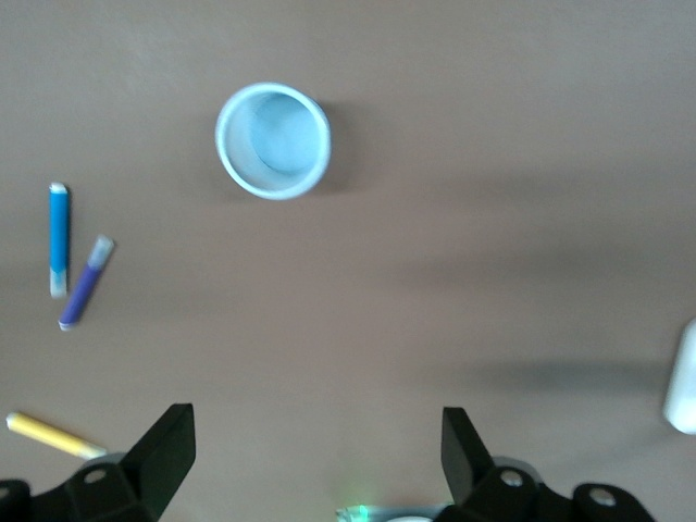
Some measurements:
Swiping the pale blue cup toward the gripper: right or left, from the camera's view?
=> right
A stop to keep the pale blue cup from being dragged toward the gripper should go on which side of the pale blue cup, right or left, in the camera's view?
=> right
